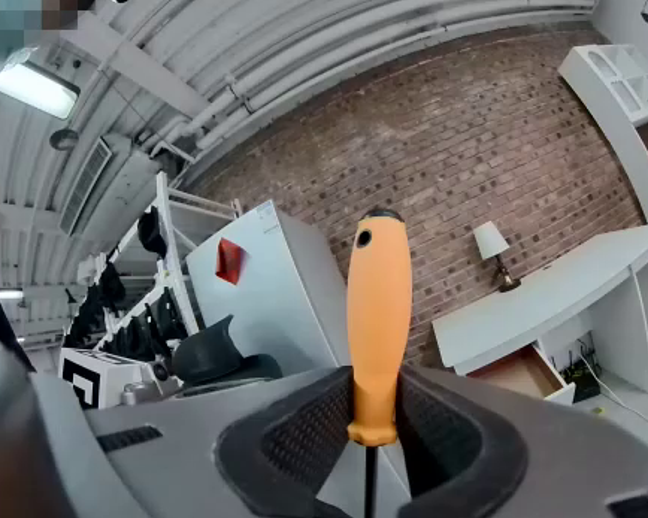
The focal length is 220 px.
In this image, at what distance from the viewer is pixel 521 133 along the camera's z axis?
1.004 m

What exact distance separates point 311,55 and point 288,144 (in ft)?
2.164

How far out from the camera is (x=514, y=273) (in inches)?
40.41

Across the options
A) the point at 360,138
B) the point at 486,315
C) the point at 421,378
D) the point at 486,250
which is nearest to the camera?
the point at 421,378

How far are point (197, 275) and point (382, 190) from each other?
113.2 cm

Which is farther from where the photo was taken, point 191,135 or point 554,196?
point 191,135

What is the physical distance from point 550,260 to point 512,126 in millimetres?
943

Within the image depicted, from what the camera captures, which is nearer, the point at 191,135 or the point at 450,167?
the point at 450,167

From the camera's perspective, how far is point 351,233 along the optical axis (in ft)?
4.650

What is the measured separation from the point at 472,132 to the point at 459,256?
84.7 cm

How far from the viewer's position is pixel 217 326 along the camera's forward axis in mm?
676

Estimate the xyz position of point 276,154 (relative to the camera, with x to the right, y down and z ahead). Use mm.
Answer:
(-383, -799, 1674)

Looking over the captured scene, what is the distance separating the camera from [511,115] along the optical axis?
102.9 cm

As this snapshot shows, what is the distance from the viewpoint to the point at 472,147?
1.140 meters

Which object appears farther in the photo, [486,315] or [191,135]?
[191,135]

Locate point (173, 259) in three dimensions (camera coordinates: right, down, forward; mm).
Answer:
(-720, 1, 1026)

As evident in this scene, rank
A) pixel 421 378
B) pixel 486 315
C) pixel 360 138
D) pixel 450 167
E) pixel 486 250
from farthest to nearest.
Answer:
pixel 360 138
pixel 450 167
pixel 486 250
pixel 486 315
pixel 421 378

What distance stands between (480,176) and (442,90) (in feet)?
2.373

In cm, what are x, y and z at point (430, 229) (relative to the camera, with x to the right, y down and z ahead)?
(63.4, -18.2, 123.3)

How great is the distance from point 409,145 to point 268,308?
1.279 metres

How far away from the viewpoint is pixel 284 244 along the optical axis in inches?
33.49

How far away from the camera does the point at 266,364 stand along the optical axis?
2.012ft

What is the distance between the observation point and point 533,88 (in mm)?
943
